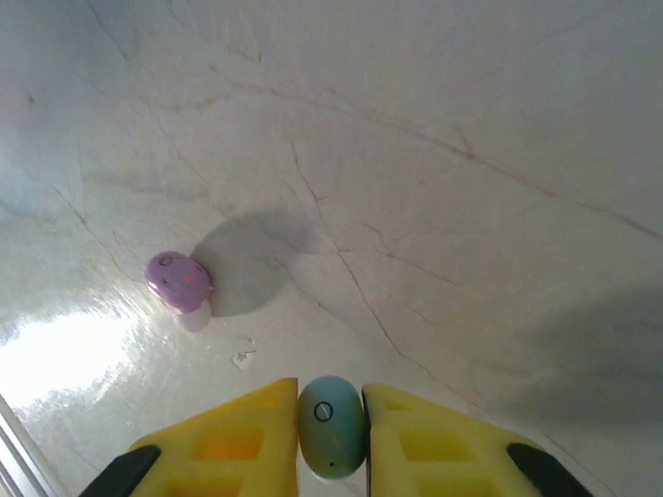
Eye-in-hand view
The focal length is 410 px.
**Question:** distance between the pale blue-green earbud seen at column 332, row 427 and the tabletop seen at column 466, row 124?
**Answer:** It's about 0.068 m.

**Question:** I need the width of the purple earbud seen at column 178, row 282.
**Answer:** My estimate is 0.021 m.

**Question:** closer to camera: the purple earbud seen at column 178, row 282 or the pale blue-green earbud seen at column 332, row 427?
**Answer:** That's the pale blue-green earbud.

